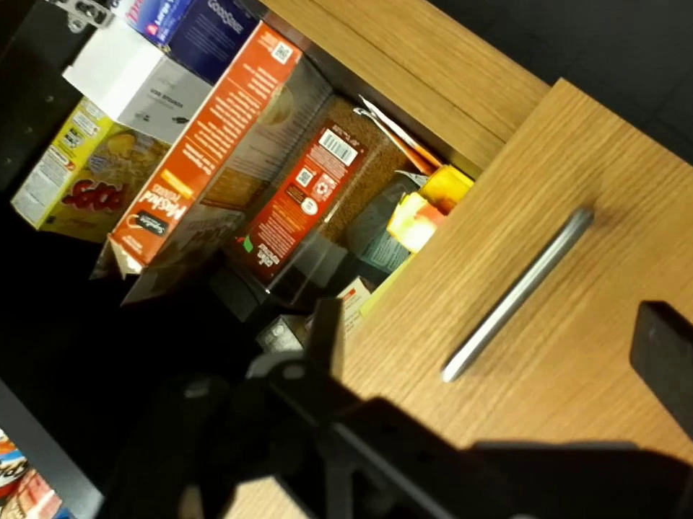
closest to cam between the sharp-cornered orange mashed-potato box @ column 207, row 143 and the black shelf @ column 9, row 414?
the black shelf

Less than 10 cm between the lens and point column 429, row 347?
no

In this picture, how far from the camera is point column 329, row 467, in centimetres?
9.4 cm

At what distance from the camera does point column 293, row 184 appear, in centimetres?
47.3 cm

In three-dimensional space, how far apart are the sharp-cornered orange mashed-potato box @ column 207, row 143 and point column 329, row 467, in centimetres?
36.8 cm

